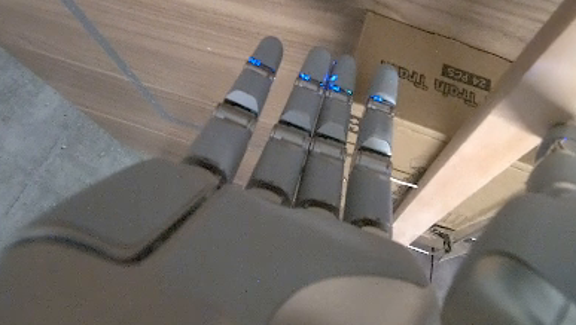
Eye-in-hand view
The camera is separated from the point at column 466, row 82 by 7.3 inches.
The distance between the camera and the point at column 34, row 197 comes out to 25.5 inches.
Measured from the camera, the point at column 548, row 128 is 4.6 inches away.
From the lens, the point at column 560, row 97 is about 4.1 inches away.
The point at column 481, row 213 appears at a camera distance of 9.6 inches.
